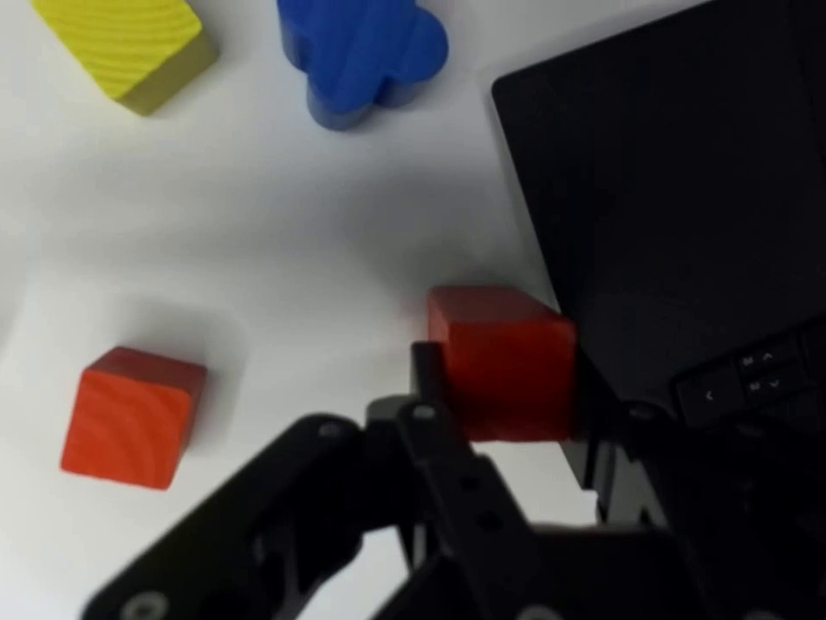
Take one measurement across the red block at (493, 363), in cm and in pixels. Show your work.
True span ≈ 3.1 cm
Edge pixels: (443, 364), (576, 363)
Apparent span = √((576 − 443)² + (364 − 363)²) = 133 px
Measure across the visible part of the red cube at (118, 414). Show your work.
True span ≈ 3.1 cm
Edge pixels: (74, 404), (191, 432)
Apparent span = √((191 − 74)² + (432 − 404)²) = 120 px
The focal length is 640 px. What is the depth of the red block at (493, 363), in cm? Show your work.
Distance = focal length × true span ÷ apparent span = 640 × 3.1 ÷ 133 = 14.9 cm
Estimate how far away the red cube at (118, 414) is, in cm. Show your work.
Distance = focal length × true span ÷ apparent span = 640 × 3.1 ÷ 120 = 16.5 cm
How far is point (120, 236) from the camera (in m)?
0.191
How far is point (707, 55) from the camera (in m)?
0.199
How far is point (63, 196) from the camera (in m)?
0.187
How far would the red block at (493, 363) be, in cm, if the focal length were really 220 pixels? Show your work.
Distance = focal length × true span ÷ apparent span = 220 × 3.1 ÷ 133 = 5.1 cm
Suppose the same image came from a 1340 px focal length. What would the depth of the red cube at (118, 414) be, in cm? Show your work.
Distance = focal length × true span ÷ apparent span = 1340 × 3.1 ÷ 120 = 34.6 cm
